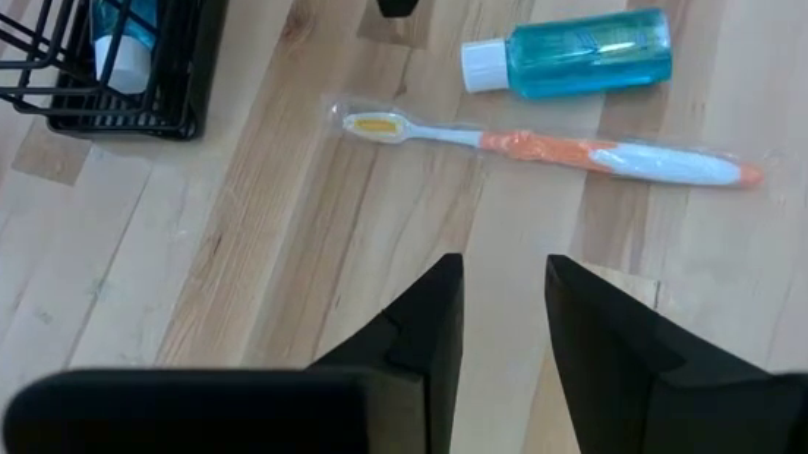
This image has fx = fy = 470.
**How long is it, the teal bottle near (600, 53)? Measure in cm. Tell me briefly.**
I make the teal bottle near (600, 53) about 9.0 cm.

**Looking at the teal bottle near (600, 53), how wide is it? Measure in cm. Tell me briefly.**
It's about 3.2 cm across.

